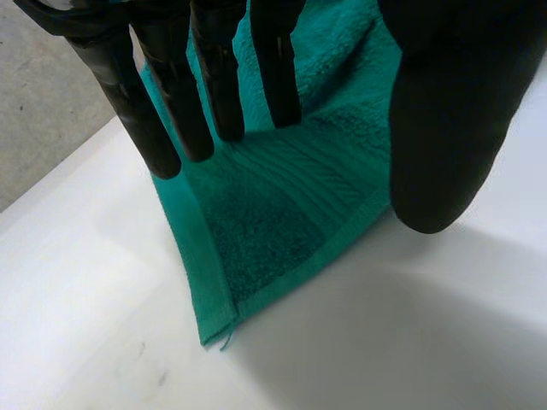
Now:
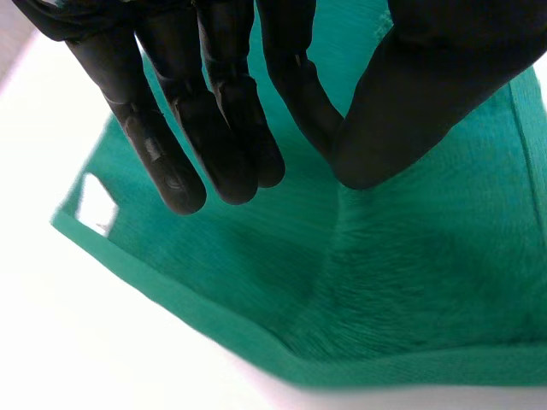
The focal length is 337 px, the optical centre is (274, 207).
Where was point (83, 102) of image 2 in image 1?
[133, 167]
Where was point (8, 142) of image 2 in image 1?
[53, 198]
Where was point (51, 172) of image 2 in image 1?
[68, 237]
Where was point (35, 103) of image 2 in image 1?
[93, 164]
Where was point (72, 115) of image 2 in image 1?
[117, 179]
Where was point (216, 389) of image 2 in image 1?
out of view
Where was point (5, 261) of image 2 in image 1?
out of view
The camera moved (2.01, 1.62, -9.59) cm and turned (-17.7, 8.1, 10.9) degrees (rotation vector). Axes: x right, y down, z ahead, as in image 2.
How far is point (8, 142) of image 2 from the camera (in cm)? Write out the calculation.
Same point in image 1: (53, 198)
Lens distortion: small
With the camera's turn undone = (53, 198) rotated by (17.7, -8.1, -10.9) degrees = (-42, 138)
Parallax in x = -42 - 8 = -50 px
Pixels from centre = -42 - 274 = -316 px
Depth = (focal length * move right - pixels from centre * move ahead) / parallax = (337 * 2.01 - (-316) * (-9.59)) / (-50) = (677.37 - 3030.44) / (-50) = -2353.07 / (-50) = 47.1 cm
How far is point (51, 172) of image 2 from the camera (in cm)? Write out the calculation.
Same point in image 1: (68, 237)
Lens distortion: small
With the camera's turn undone = (68, 237) rotated by (17.7, -8.1, -10.9) degrees = (-4, 178)
Parallax in x = -4 - 51 = -55 px
Pixels from centre = -4 - 274 = -278 px
Depth = (focal length * move right - pixels from centre * move ahead) / parallax = (337 * 2.01 - (-278) * (-9.59)) / (-55) = (677.37 - 2666.02) / (-55) = -1988.65 / (-55) = 36.2 cm
